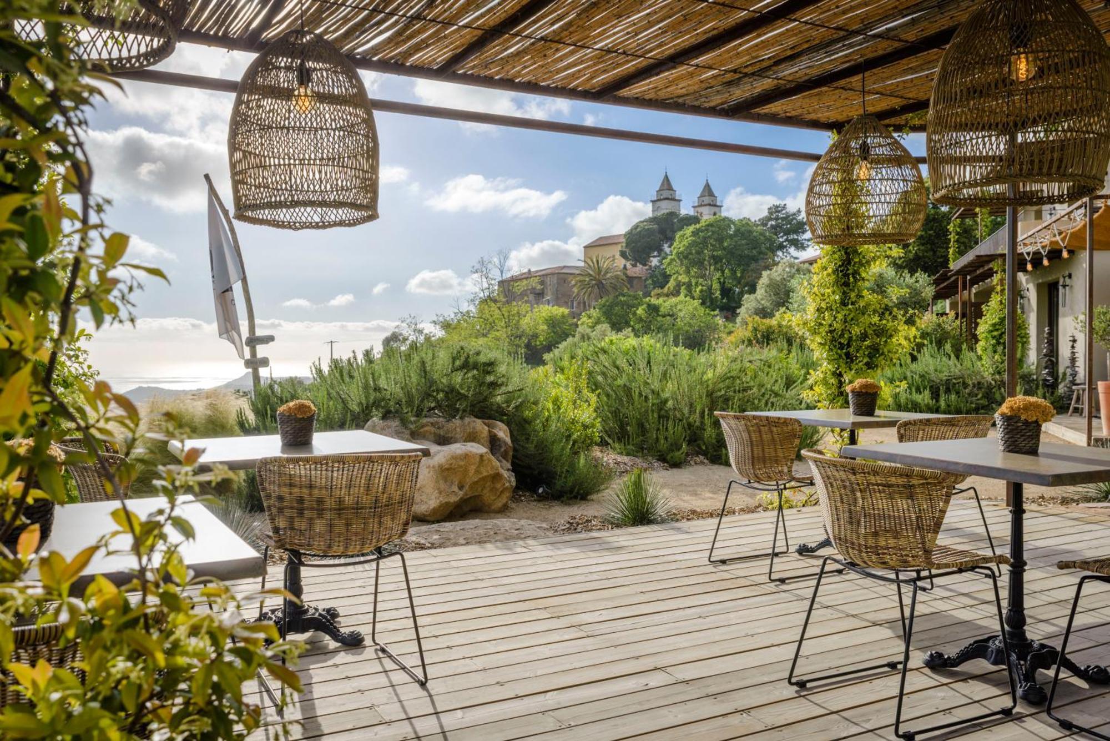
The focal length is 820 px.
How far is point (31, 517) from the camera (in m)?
1.896
